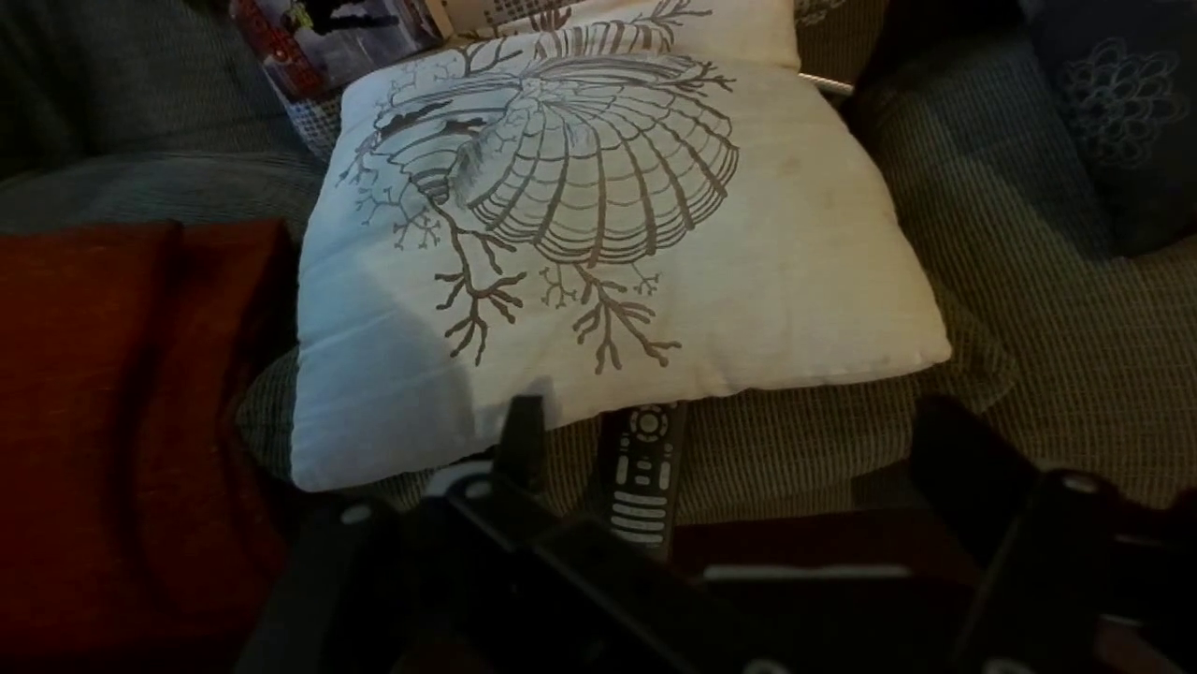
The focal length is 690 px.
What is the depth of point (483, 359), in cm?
40.8
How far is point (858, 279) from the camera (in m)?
0.402
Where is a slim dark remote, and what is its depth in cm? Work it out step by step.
Pixel: (641, 438)
Edge pixels: (597, 472), (678, 482)
Apparent size = √((678 − 597)² + (482 − 472)²) = 82 px
Actual size ≈ 5.6 cm
Distance = focal length × actual size ÷ apparent size = 690 × 5.6 ÷ 82 = 47.1 cm
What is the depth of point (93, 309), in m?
0.554
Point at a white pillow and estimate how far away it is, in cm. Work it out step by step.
Pixel: (604, 240)
Edge pixels: (301, 284), (874, 169)
Apparent size = √((874 − 301)² + (284 − 169)²) = 584 px
Actual size ≈ 37.8 cm
Distance = focal length × actual size ÷ apparent size = 690 × 37.8 ÷ 584 = 44.7 cm
